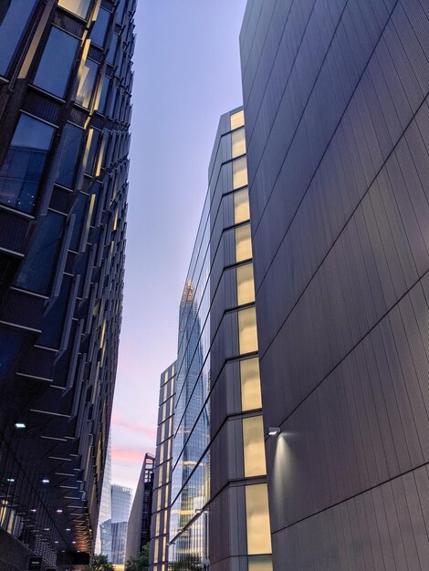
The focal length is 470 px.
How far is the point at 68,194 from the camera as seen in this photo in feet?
47.7

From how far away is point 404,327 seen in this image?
9.75 metres

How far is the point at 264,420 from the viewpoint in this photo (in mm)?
19703

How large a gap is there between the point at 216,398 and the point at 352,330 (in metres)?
17.6

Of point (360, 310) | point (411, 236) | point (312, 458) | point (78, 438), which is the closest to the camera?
point (411, 236)

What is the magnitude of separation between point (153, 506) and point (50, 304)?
6789 cm

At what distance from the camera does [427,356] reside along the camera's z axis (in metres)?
8.91

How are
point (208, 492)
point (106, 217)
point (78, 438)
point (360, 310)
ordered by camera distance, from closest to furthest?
point (360, 310), point (78, 438), point (106, 217), point (208, 492)

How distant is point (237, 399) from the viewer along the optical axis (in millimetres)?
25078

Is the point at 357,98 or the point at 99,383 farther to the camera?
the point at 99,383

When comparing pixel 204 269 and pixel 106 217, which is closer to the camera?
pixel 106 217

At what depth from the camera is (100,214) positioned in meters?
20.2

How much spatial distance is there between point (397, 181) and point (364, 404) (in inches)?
206

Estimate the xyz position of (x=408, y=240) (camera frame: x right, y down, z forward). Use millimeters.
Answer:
(4101, -955, 9906)

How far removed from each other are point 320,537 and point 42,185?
12.3 meters

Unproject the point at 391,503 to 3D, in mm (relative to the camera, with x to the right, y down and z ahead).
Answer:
(3608, 4465, 9570)

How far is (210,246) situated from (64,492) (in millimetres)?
19721

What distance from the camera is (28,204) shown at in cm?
1223

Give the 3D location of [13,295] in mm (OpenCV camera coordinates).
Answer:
(-5333, 278, 12414)

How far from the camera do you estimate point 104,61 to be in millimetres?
18062

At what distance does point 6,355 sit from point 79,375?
15.8 feet

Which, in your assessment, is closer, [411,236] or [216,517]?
[411,236]

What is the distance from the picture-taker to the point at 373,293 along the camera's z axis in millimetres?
11117
